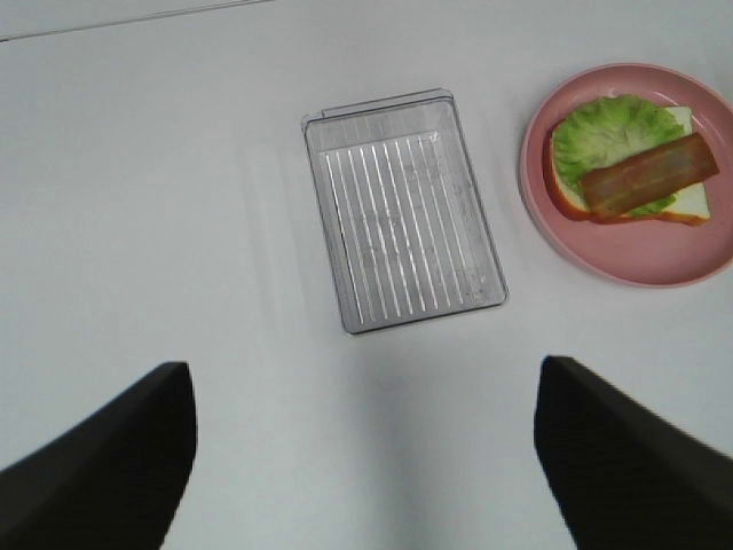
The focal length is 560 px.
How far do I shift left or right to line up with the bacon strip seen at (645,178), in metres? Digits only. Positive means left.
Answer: -0.246
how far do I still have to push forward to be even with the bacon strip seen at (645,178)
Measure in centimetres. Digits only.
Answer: 37.3
